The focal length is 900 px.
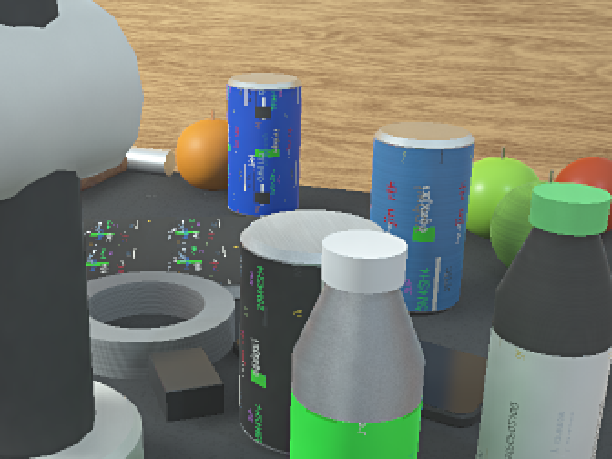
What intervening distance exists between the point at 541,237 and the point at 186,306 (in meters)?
0.295

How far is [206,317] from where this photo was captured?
0.550 metres

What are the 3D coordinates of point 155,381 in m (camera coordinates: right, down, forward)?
(-0.084, 0.085, 0.498)

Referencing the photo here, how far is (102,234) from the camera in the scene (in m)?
0.729

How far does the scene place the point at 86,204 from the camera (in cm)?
84.6

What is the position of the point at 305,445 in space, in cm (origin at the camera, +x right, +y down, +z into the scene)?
(0.0, 8.0, 33.1)

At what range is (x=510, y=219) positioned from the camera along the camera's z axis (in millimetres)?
669

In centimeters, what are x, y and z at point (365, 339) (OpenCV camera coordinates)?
(2.0, 3.9, 31.4)

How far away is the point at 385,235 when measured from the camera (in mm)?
332

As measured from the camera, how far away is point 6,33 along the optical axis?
0.323m

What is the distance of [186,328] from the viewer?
1.752ft

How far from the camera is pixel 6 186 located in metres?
0.331

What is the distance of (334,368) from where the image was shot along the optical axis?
1.036 feet
